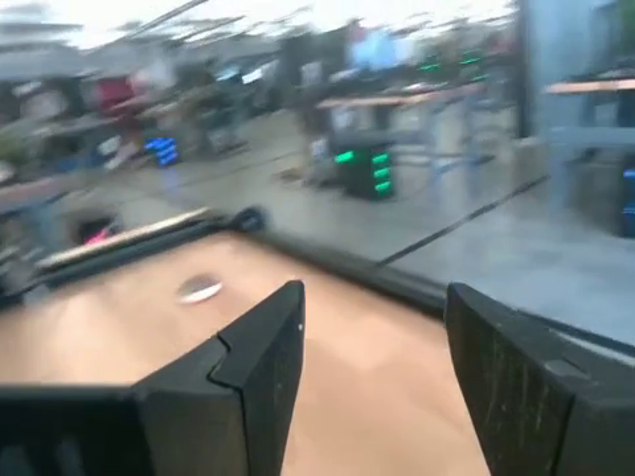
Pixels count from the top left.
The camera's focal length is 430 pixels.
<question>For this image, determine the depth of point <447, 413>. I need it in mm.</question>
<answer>Depth: 319 mm.</answer>
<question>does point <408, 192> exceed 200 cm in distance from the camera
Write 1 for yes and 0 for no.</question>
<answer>1</answer>
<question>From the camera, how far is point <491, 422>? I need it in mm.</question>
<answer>81 mm from the camera.</answer>
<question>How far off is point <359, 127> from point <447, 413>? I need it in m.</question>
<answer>Roughly 3.564 m.</answer>
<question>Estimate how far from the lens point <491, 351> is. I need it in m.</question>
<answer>It's 0.080 m away.</answer>
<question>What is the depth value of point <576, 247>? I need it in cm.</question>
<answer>It's about 243.2 cm away.</answer>
